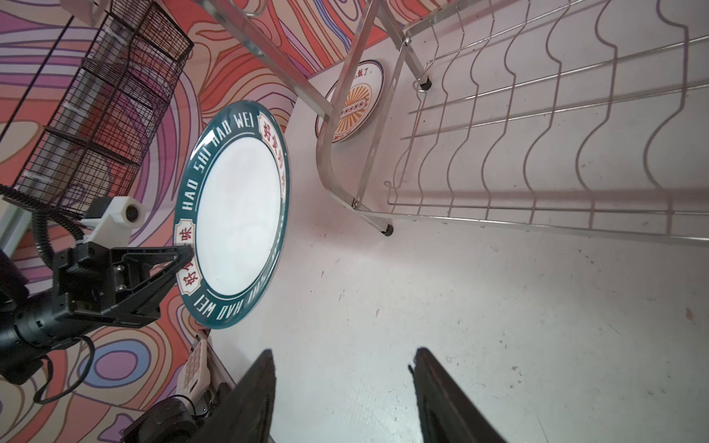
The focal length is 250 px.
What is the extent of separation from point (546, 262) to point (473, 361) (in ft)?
0.36

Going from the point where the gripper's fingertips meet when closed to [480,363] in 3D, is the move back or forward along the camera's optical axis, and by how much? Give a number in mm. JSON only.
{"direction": "forward", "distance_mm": 137}

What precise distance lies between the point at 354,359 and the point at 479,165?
0.27 m

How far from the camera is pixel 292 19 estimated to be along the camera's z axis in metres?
0.61

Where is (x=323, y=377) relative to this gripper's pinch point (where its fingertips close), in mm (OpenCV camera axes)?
(-22, 151, 248)

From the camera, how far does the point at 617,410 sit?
17.2 centimetres

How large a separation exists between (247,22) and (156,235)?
551 mm

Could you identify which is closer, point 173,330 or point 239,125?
point 239,125

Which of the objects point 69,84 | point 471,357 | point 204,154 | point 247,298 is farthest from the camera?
point 69,84

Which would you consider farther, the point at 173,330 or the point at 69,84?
the point at 173,330

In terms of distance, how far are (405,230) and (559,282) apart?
160 millimetres

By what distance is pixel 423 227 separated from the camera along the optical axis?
0.32 meters

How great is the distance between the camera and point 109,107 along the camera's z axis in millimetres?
486

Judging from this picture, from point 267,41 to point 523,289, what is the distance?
0.30m

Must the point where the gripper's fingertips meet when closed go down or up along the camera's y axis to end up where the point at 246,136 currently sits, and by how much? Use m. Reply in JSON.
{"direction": "up", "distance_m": 0.125}

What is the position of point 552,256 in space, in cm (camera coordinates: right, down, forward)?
(19.0, 3.0, 22.2)

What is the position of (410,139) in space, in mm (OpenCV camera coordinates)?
(106, -115, 377)

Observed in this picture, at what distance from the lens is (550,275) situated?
8.59 inches

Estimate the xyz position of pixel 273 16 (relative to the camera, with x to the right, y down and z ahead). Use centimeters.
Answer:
(-16.5, -47.8, 62.0)

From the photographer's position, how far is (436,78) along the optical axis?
1.256ft

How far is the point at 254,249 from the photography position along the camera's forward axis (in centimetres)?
21.7

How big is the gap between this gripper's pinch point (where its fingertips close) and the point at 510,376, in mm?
205

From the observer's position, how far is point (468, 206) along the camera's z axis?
283 mm

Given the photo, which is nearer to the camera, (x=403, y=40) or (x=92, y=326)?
(x=92, y=326)

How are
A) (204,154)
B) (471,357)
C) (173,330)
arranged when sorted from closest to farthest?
1. (471,357)
2. (204,154)
3. (173,330)

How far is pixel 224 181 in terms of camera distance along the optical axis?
0.26m

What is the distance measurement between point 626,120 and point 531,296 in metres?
0.17
